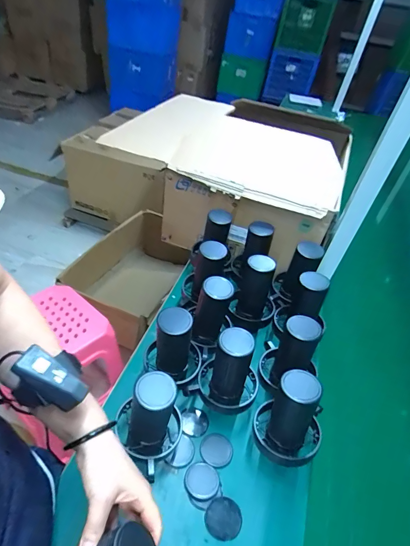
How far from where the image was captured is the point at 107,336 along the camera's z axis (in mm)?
1001

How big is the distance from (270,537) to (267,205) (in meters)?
0.593

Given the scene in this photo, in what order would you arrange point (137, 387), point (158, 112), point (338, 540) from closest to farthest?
point (137, 387), point (338, 540), point (158, 112)

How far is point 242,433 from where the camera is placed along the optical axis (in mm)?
538

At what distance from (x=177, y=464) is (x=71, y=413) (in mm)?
232

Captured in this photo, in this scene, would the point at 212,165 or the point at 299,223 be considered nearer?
the point at 299,223

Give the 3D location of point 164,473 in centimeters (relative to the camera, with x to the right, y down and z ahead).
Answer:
(-6.0, 30.3, 46.4)

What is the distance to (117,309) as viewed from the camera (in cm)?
119.5

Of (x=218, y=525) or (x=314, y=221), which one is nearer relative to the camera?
(x=218, y=525)

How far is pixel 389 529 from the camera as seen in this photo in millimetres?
554

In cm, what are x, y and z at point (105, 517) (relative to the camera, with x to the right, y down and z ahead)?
(-9.9, 24.4, 30.0)

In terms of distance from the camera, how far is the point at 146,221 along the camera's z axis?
5.867ft

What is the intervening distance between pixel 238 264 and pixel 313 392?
0.442 metres

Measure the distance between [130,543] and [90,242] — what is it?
2.002 meters

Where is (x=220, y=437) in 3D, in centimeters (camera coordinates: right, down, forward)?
(2.5, 27.0, 51.8)

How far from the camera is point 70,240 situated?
83.57 inches

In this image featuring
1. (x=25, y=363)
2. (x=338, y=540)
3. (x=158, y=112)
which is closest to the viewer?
(x=25, y=363)

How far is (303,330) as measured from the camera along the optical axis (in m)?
0.510

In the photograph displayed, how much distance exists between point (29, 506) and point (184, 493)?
9.00 inches

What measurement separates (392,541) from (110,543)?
1.712 feet

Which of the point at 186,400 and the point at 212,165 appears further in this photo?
the point at 212,165

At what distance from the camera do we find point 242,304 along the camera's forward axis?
0.725m

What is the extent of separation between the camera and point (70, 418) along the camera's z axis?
322 mm
